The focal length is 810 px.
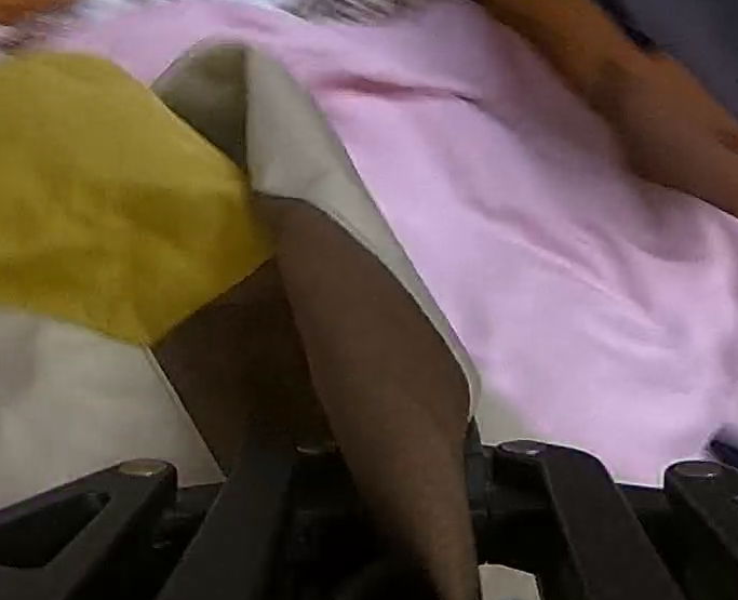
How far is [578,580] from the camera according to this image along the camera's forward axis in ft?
0.24

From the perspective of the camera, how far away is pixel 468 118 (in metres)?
0.53

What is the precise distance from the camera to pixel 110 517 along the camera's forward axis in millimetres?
86

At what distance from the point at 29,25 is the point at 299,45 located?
9.91 inches

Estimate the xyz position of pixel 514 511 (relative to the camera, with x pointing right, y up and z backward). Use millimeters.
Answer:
(19, -28, -102)

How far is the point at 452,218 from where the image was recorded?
0.51 metres

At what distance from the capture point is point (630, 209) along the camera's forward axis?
0.50 m

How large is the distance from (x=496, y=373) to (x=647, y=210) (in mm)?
178

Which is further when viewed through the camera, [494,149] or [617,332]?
[494,149]

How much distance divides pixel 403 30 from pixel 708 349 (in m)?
0.30

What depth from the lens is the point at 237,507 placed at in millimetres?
90

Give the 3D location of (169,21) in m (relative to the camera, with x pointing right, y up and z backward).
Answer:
(-0.136, 0.183, -0.504)

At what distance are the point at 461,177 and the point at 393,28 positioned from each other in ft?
0.38

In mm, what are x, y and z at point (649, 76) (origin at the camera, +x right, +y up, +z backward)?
(198, 156, -528)

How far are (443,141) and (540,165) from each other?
67 mm

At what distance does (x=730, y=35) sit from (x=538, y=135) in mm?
183

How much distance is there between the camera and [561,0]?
555 mm

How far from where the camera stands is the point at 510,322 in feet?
1.45

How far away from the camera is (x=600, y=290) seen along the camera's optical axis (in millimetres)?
475
